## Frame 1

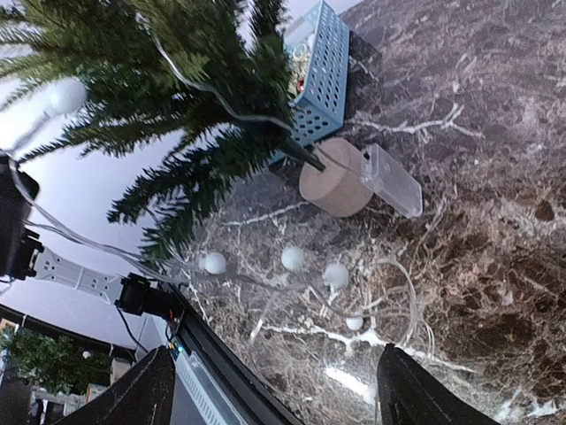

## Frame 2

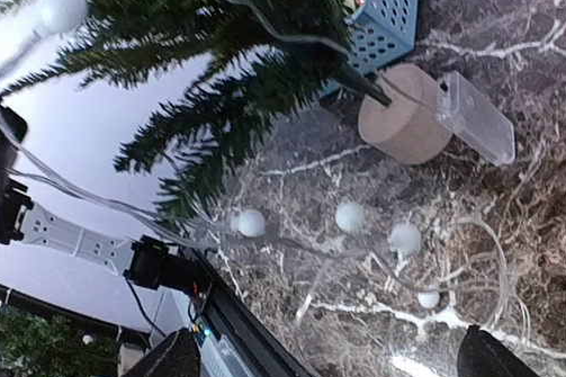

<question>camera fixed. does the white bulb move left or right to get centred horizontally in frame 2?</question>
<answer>Right</answer>
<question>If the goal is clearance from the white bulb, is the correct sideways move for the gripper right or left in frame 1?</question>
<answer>Right</answer>
